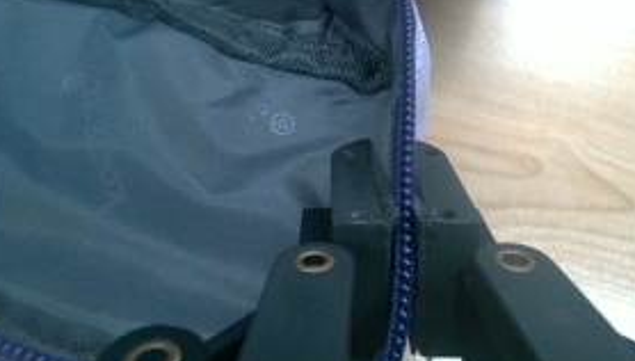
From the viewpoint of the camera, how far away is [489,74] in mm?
151

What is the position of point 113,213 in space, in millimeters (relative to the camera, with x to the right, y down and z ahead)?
(-42, 7, 104)

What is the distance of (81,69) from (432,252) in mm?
110

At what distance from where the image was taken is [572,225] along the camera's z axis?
0.129 m

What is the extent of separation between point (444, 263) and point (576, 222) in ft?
0.240

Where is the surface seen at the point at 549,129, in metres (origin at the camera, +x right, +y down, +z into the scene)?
(0.068, -0.015, 0.142)

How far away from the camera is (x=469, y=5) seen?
16.4 cm

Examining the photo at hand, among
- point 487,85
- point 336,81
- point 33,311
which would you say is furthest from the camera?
point 487,85

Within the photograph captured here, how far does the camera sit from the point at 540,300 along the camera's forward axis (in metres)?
0.061

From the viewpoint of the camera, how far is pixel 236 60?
13.8cm

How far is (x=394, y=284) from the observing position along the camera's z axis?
0.078 metres

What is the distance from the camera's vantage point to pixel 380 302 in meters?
0.077

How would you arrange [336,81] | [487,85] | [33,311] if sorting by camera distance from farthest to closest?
[487,85] → [336,81] → [33,311]

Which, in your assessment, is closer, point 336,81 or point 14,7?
point 336,81

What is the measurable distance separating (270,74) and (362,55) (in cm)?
2.5

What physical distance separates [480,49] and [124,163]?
11.2cm

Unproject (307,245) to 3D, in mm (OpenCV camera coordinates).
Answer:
(-1, 9, 74)

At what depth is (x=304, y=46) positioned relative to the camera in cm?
13.8

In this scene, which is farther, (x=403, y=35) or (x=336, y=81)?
(x=336, y=81)

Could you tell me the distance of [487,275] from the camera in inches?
2.61

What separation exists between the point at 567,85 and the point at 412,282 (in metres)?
0.104

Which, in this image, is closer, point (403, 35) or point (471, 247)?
point (471, 247)
